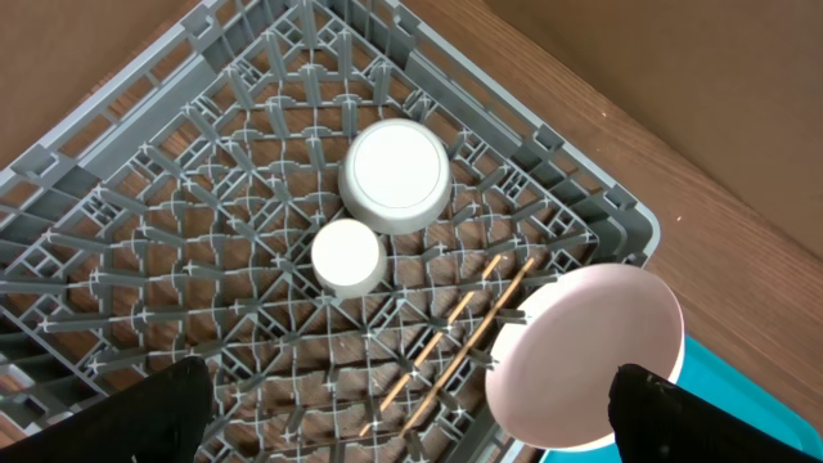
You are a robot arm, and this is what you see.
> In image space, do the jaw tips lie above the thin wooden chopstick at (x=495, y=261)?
no
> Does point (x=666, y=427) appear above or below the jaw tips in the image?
below
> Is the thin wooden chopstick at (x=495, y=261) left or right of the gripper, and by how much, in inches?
3.7 right
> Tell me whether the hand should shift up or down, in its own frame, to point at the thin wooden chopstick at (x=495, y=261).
down
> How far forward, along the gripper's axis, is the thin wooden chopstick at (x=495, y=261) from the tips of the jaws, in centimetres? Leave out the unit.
33.9
